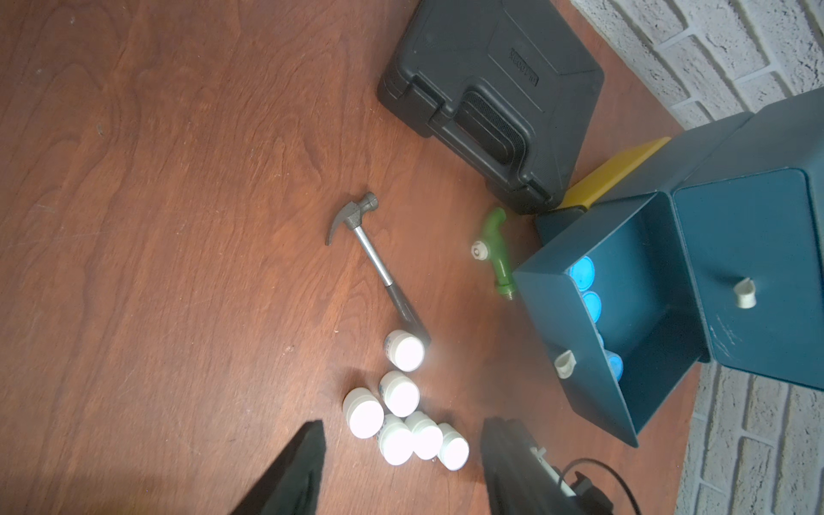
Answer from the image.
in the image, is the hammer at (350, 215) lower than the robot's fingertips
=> no
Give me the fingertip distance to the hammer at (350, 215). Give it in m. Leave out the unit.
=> 0.219
